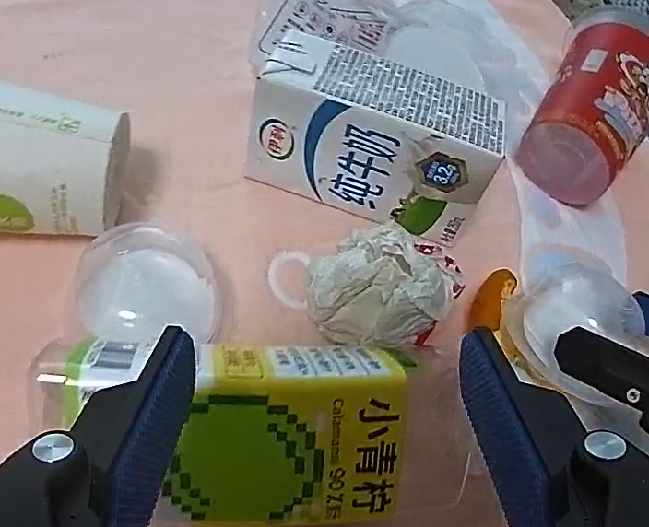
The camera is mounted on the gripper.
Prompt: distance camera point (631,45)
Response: 0.285 meters.

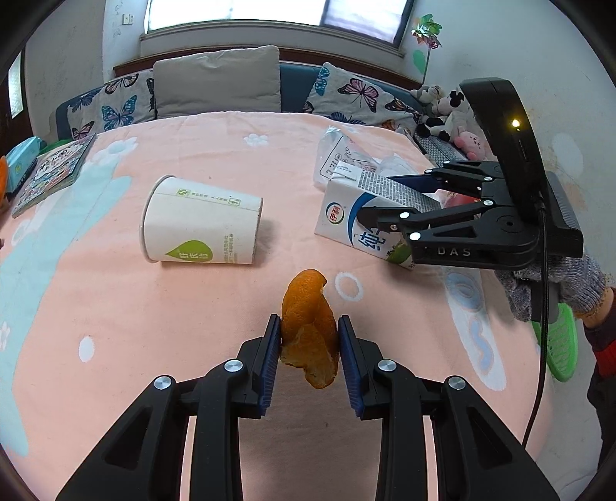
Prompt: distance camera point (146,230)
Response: 0.133 meters.

